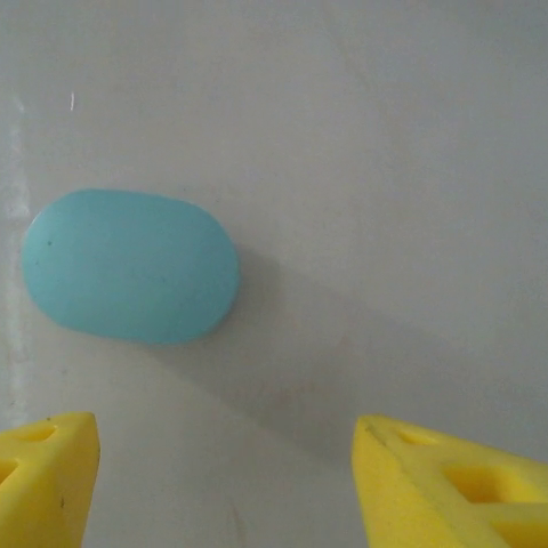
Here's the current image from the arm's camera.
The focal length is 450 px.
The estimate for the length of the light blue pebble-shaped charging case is 5.9 cm.
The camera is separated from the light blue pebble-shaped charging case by 11.9 cm.
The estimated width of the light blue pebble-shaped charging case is 4.0 cm.
